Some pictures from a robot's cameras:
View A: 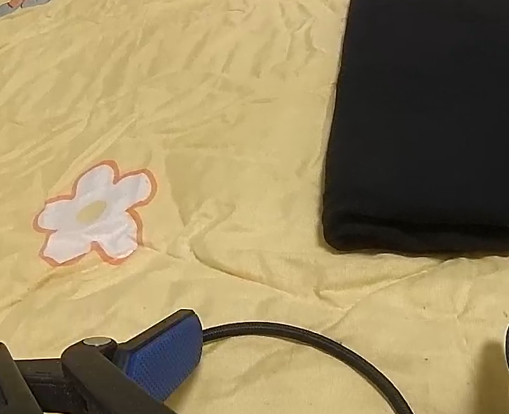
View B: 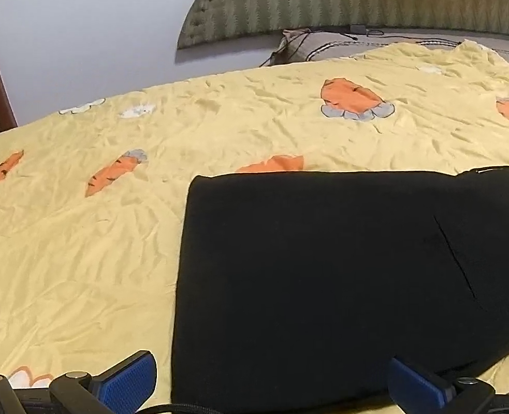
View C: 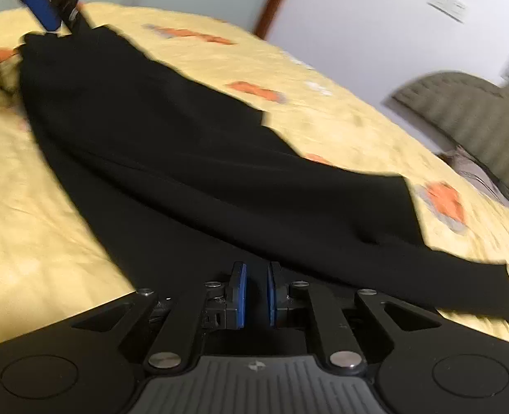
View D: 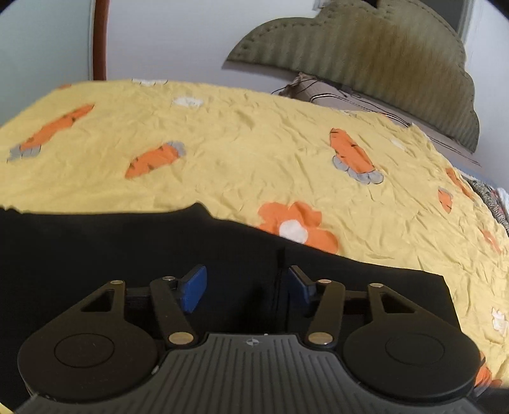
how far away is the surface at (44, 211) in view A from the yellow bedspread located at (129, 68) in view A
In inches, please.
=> 4.9
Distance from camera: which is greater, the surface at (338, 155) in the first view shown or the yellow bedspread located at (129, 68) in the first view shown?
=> yellow bedspread located at (129, 68) in the first view shown
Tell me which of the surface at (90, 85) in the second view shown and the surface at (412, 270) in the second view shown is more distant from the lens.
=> surface at (90, 85) in the second view shown
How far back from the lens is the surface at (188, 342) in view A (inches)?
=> 5.3
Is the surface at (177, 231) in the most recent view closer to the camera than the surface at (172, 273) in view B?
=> yes
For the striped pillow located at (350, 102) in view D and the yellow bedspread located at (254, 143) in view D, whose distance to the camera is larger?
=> striped pillow
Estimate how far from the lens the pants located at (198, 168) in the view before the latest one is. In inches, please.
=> 7.9
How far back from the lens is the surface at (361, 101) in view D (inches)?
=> 37.9
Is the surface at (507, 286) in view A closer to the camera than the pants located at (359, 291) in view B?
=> yes
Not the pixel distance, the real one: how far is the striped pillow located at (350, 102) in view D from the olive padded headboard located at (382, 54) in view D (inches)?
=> 20.7
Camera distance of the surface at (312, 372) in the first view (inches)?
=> 6.2
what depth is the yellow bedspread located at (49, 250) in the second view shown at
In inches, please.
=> 12.6
